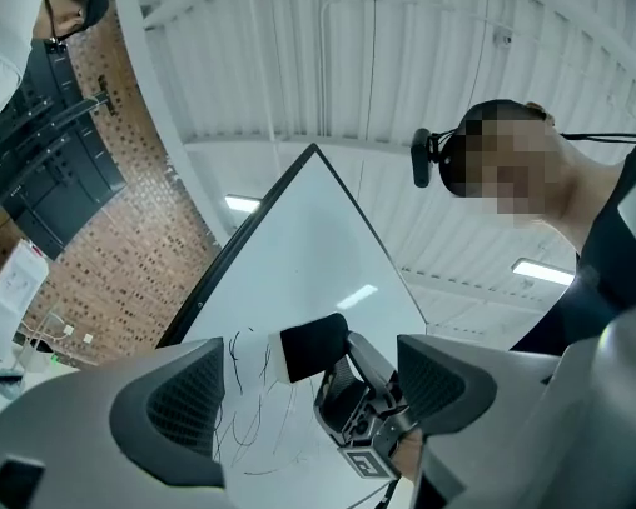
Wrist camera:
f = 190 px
The estimated depth of the spot at pixel [147, 248] from the camera is 1.76 meters.
Ranking the spot at pixel [323, 358] and the spot at pixel [486, 255] by depth, the farther comes out as the spot at pixel [486, 255].
Between the spot at pixel [272, 195] and the spot at pixel [440, 214], the more distant from the lens is the spot at pixel [440, 214].
